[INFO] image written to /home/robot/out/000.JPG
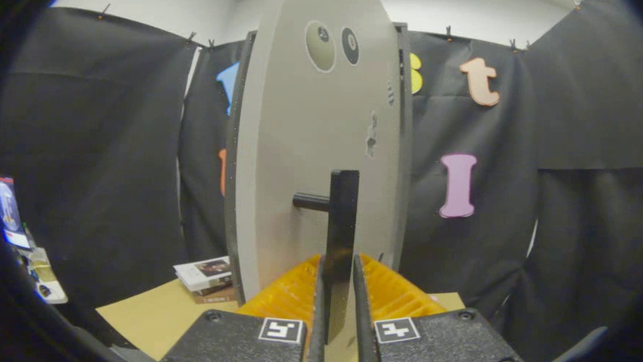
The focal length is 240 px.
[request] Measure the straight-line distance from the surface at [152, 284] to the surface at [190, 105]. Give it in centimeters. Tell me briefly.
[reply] Just about 123.6 centimetres.
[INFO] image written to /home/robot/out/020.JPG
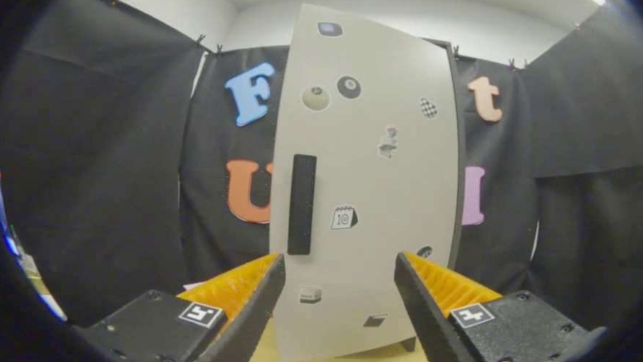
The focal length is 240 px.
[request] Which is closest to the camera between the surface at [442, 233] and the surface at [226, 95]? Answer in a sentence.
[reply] The surface at [442, 233] is in front.
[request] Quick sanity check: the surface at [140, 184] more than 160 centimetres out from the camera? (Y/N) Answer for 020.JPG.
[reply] N
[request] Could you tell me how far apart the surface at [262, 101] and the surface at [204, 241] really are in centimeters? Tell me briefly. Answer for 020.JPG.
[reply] Roughly 84.7 centimetres.
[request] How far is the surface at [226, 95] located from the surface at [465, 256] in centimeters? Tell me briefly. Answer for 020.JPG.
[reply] roughly 156.5 centimetres
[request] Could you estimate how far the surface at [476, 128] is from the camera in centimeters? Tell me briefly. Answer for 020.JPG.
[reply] 98.4 centimetres from the camera.
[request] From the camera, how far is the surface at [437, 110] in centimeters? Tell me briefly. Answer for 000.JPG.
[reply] Roughly 99.4 centimetres from the viewpoint.
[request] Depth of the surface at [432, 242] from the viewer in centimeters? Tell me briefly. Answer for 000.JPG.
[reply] 102.2 centimetres, roughly.
